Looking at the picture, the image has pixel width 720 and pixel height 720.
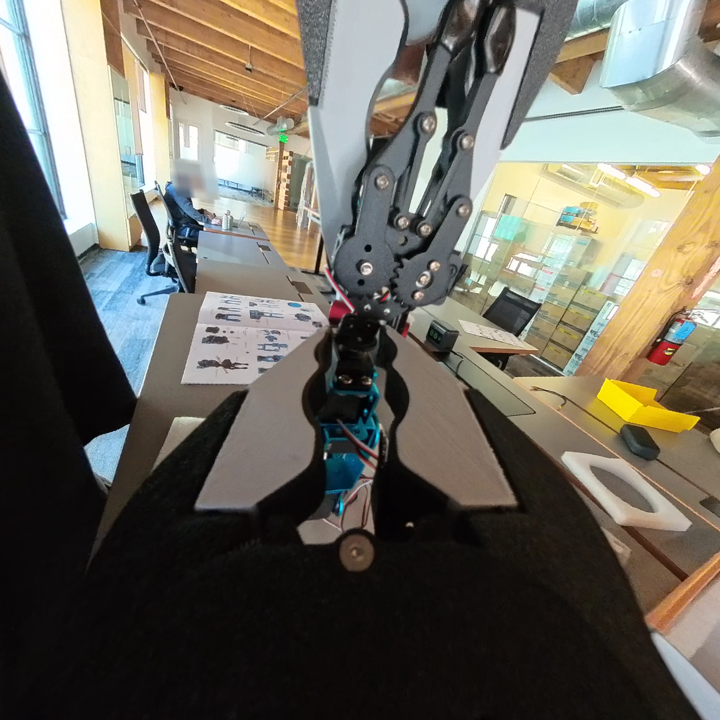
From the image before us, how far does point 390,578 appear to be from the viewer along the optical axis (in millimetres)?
48

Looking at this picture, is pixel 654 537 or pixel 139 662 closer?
pixel 139 662

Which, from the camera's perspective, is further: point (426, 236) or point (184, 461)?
point (426, 236)

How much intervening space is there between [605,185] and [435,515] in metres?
5.117

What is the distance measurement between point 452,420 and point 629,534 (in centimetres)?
51.8

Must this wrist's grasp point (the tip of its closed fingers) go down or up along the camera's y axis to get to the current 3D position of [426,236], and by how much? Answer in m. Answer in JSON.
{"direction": "up", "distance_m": 0.034}

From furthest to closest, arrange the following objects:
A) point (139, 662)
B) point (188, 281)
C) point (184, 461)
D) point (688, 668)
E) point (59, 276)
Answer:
1. point (188, 281)
2. point (59, 276)
3. point (688, 668)
4. point (184, 461)
5. point (139, 662)

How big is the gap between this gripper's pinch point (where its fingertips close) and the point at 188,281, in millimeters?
1706

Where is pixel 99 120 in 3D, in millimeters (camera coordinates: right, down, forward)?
(-2925, -2693, 3398)

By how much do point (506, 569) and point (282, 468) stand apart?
0.048 m

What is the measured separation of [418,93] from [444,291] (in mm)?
71

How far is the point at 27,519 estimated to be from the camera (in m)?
0.220

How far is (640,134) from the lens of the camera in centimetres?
321.1

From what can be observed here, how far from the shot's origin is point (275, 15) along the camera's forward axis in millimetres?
3804

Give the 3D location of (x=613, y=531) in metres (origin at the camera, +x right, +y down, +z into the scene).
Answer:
(0.330, 0.223, 0.393)

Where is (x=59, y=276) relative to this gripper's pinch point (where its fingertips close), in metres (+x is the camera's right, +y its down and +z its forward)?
(-0.257, -0.056, 0.107)

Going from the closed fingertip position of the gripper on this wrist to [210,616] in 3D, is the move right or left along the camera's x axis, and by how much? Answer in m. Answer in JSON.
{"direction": "left", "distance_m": 0.021}

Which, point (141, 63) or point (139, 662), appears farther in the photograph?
point (141, 63)

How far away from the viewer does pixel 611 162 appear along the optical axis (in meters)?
3.456

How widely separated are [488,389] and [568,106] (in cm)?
519.0

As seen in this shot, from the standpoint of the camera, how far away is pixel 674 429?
1328 millimetres

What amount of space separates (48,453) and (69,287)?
0.472 ft

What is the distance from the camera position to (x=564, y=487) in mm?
66

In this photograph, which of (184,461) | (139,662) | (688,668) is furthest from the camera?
(688,668)

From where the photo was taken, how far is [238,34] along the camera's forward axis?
426.1 cm

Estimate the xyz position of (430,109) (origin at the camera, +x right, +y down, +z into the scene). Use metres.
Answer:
(0.024, -0.085, 0.102)

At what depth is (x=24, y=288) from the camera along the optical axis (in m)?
0.223
